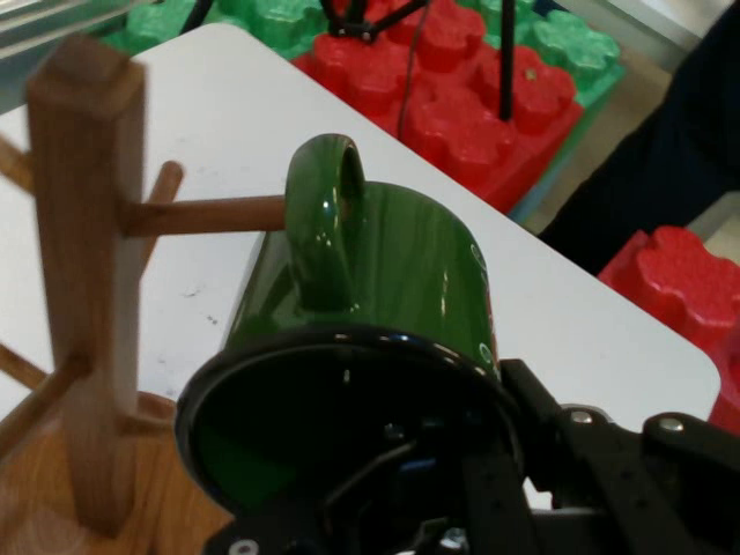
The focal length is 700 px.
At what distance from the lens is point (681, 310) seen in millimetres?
742

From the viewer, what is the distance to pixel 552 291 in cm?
64.1

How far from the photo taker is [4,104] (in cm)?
72.0

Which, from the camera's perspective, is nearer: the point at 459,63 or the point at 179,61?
the point at 179,61

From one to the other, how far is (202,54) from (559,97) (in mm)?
479

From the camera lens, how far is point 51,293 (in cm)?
22.1

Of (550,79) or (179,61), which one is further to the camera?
(550,79)

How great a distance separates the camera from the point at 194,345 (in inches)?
19.82

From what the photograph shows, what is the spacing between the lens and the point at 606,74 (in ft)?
3.535

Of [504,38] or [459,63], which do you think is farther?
[459,63]

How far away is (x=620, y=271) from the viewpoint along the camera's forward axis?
801 millimetres

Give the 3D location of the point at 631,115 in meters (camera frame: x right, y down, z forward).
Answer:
(0.727, -0.452, 1.964)

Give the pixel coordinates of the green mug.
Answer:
(383, 301)

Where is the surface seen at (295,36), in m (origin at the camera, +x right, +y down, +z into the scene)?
(-0.096, -0.307, 0.897)

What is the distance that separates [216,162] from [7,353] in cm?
36.5

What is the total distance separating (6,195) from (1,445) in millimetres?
397

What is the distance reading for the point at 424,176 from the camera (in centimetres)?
69.5

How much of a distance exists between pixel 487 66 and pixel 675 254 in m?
0.346
